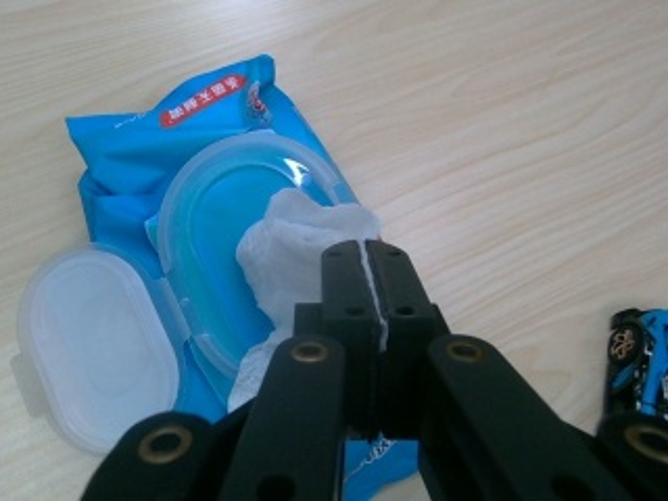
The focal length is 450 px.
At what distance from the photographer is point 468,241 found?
0.267 m

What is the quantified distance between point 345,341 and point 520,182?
0.245 meters

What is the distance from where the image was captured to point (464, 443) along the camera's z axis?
60 millimetres

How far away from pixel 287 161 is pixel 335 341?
0.115m

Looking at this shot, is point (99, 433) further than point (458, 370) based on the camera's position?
Yes

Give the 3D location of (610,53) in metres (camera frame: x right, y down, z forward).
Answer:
(0.209, -0.149, 0.348)

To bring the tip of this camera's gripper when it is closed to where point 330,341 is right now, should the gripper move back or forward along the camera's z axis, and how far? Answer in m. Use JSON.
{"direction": "back", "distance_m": 0.037}

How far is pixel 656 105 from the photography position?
336mm

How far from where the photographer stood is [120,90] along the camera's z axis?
26.0 cm

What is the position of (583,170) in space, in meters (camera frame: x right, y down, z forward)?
(0.164, -0.053, 0.302)

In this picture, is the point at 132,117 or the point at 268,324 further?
the point at 132,117

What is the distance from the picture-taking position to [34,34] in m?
0.262

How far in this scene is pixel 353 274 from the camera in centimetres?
9.6

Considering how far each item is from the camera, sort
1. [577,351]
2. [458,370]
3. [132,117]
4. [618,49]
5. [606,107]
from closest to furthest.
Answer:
[458,370], [132,117], [577,351], [606,107], [618,49]

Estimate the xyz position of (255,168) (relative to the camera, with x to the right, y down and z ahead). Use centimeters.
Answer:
(-3.1, -3.3, 17.9)

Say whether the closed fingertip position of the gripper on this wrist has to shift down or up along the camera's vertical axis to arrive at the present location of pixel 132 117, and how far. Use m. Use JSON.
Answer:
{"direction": "up", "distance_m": 0.066}

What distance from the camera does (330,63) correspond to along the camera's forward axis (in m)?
0.295

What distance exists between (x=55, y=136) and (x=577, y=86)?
1.128ft

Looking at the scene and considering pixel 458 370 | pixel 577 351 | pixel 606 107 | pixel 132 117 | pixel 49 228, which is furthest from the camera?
pixel 606 107

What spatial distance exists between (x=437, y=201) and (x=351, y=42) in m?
0.126

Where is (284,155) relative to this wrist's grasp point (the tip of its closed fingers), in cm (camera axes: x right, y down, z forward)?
(-2.5, -4.4, 6.4)

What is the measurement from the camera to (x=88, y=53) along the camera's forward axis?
0.868 ft

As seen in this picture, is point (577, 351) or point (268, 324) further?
point (577, 351)

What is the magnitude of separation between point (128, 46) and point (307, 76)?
0.367 ft

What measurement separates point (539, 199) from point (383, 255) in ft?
0.708

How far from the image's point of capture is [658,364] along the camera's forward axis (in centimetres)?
23.5

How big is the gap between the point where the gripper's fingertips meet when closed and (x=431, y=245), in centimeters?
15.7
